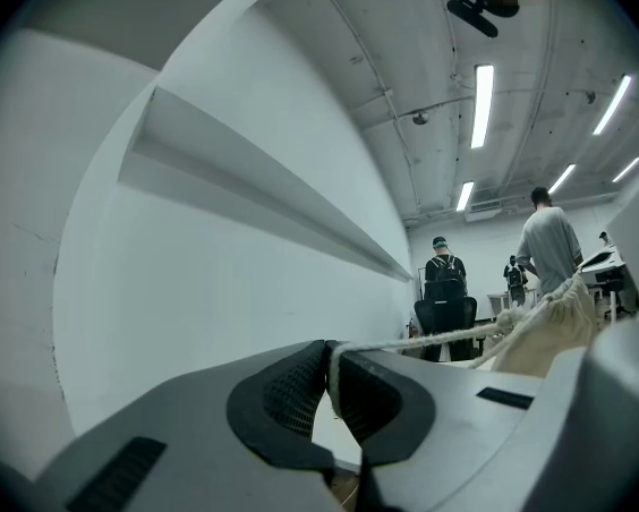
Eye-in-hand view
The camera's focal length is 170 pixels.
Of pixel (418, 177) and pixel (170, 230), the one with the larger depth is pixel (418, 177).
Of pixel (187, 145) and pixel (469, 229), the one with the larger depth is pixel (469, 229).
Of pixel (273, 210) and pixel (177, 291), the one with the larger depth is pixel (273, 210).
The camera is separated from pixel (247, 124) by 38 centimeters.
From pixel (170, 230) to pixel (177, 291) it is 15 centimeters.
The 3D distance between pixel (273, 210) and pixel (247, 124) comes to 33 centimeters.
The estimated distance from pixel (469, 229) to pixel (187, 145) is 626 centimeters.
